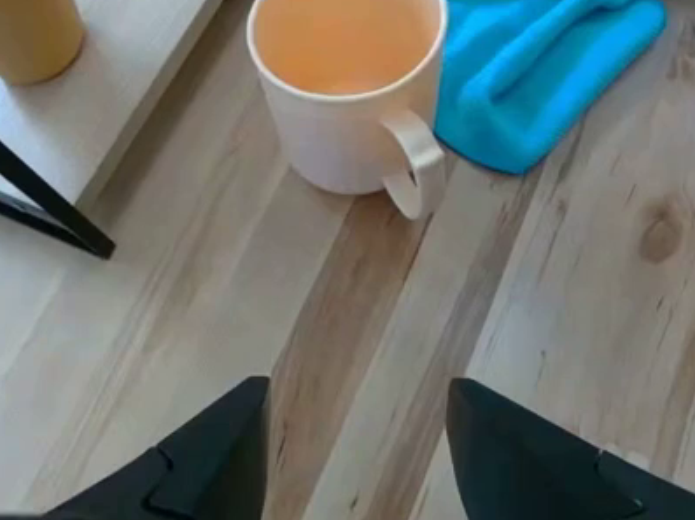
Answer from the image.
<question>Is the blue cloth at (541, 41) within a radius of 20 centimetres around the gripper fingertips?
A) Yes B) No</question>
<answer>B</answer>
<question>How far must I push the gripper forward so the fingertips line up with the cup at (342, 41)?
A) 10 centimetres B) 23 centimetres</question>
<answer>B</answer>
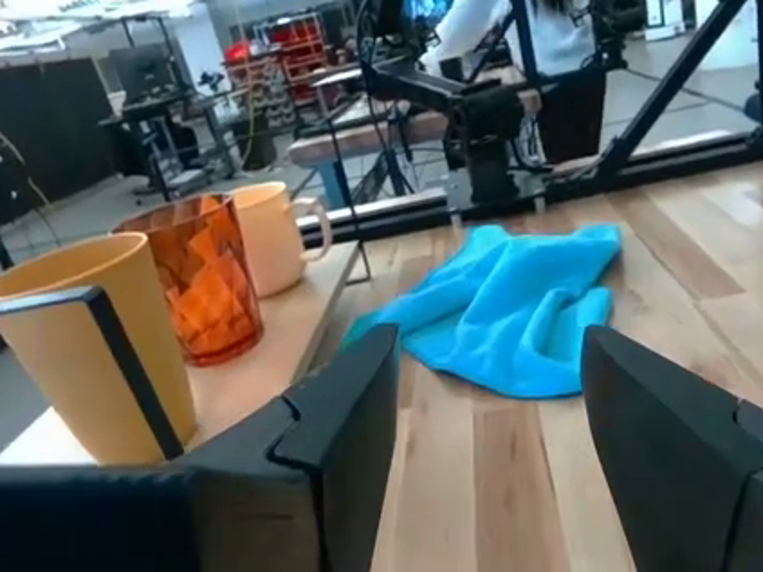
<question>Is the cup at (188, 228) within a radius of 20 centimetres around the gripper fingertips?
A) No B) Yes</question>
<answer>A</answer>
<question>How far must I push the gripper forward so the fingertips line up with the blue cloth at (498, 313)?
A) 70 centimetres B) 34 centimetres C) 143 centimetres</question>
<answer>B</answer>
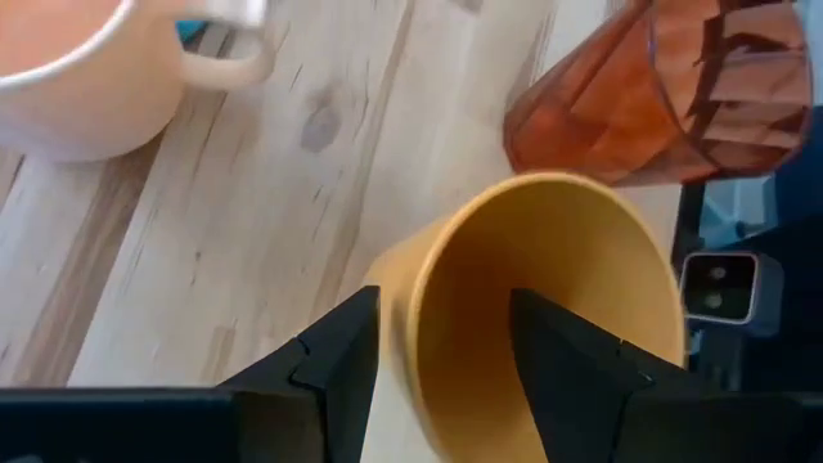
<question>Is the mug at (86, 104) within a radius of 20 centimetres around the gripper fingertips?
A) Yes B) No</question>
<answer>A</answer>
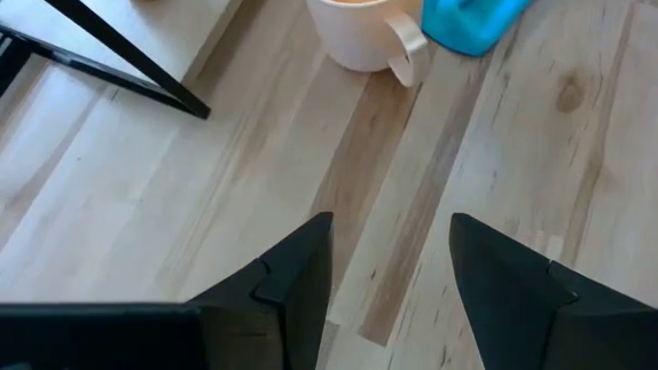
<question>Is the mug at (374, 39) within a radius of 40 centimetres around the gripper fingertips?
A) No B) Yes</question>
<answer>B</answer>
